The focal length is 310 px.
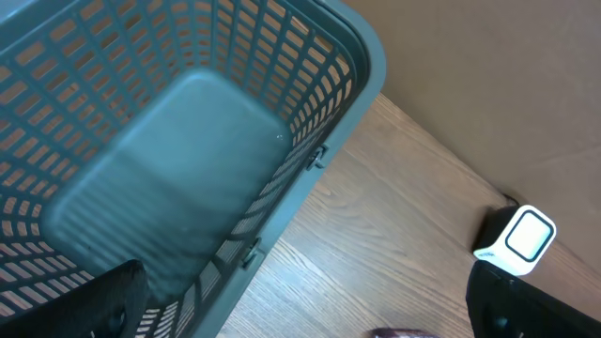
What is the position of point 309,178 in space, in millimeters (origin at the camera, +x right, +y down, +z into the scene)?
(7, 8, 275)

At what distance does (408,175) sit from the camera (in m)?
0.626

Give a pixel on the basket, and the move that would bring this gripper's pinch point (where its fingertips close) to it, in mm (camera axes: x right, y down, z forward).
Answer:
[365, 56], offset (70, -155, 231)

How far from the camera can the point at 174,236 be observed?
1.511 feet

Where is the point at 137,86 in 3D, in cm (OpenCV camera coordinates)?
(-23.9, -12.1, 44.1)

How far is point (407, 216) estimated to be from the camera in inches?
23.59

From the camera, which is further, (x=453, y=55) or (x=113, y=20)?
(x=453, y=55)

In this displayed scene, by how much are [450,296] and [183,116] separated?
1.926ft

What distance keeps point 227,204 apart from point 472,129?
1.615ft

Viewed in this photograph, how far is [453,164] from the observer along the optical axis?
661 millimetres

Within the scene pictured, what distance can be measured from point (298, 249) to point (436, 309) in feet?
0.935

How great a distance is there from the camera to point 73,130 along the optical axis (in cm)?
38.4

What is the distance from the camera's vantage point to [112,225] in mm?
443

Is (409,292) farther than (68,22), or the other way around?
(409,292)

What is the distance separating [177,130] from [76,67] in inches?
7.28

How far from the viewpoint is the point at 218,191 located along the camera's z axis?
1.624 ft

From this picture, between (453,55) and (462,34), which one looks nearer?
(462,34)

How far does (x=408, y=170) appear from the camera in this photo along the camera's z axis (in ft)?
2.062
